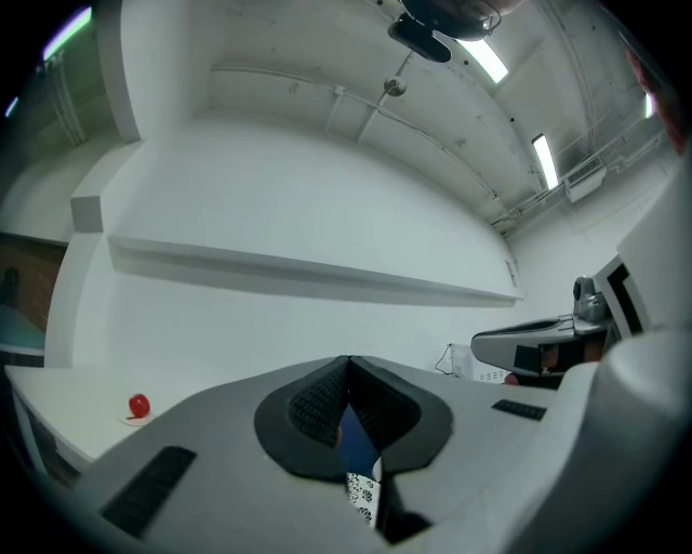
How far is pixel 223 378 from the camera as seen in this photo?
22.36 inches

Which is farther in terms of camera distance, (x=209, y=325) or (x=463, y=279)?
(x=463, y=279)

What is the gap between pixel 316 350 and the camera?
80.2 centimetres

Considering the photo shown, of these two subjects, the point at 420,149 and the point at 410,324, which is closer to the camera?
the point at 410,324

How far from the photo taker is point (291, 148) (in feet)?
3.40

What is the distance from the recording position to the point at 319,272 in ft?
2.99

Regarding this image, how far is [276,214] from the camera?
0.80 m

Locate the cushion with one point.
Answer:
(364, 492)

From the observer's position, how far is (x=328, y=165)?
112.5 centimetres

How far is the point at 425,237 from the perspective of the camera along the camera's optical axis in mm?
1307

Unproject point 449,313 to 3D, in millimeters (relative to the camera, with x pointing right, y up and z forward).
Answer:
(958, -346, 1377)

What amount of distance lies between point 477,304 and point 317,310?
1.95 metres

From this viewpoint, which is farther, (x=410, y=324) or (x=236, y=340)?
(x=410, y=324)

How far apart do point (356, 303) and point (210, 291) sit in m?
0.81

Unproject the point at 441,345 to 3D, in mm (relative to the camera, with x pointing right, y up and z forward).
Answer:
(790, -582, 1202)

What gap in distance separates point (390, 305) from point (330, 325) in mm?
459

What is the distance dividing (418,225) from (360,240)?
696 millimetres

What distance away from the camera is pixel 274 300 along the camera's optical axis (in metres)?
0.80
